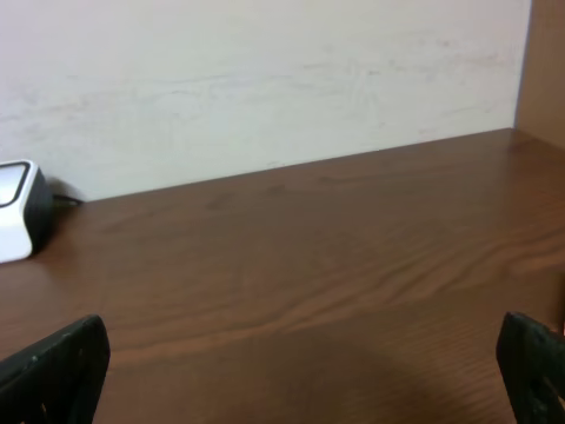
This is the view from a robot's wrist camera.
Can you tell if the spot at [79, 59] is more than 10 in away from the camera? Return a boolean.
true
dist the spot at [264, 37] to the spot at [385, 27]? Tell me briefly.
Close to 7.1 in.
Who's farther from the camera here, the spot at [164, 284] or the spot at [316, 150]? Tell me briefly.
the spot at [316, 150]
i need the depth for the spot at [353, 71]
Tell me briefly.
About 22.7 in.
